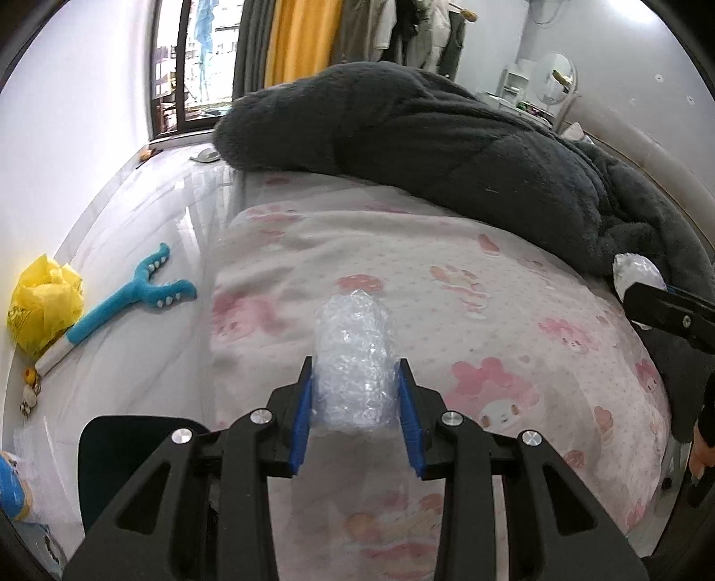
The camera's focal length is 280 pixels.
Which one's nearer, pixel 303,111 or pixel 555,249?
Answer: pixel 303,111
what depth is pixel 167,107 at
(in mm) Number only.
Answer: 1387
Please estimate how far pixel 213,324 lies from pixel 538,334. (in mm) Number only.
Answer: 245
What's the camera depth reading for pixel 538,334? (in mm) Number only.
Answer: 179
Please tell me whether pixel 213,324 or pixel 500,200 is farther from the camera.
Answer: pixel 500,200
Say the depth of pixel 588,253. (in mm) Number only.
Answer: 263
